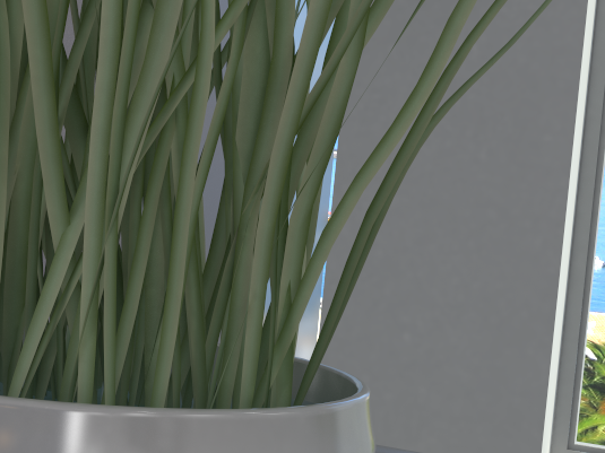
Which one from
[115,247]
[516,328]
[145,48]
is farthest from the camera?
[516,328]

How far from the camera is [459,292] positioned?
10.5 feet

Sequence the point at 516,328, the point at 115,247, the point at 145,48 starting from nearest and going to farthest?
the point at 115,247 < the point at 145,48 < the point at 516,328

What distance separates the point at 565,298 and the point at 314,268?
3.24 metres

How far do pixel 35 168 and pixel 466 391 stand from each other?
3.08 meters

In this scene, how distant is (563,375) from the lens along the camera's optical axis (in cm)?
334

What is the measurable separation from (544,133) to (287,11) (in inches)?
119

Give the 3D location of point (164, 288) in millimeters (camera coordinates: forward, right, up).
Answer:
(245, -34, -15)

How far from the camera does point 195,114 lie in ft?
0.66

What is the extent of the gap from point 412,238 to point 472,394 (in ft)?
1.74

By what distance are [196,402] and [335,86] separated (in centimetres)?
8

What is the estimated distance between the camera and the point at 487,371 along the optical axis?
3170 millimetres

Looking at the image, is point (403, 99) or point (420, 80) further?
point (403, 99)

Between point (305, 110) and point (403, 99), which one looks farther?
point (403, 99)

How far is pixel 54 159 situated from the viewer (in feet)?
0.68

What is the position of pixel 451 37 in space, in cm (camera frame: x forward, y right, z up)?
(22, 3, 4)

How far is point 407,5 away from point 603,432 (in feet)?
5.01

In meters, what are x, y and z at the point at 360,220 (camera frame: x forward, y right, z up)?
(3.34, 0.19, 0.02)

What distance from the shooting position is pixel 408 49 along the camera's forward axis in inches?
130

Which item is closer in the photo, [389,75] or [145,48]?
[145,48]

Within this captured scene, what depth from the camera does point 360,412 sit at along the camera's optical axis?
0.75ft

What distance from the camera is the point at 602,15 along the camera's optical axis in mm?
3356

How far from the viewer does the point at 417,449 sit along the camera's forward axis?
10.6 feet
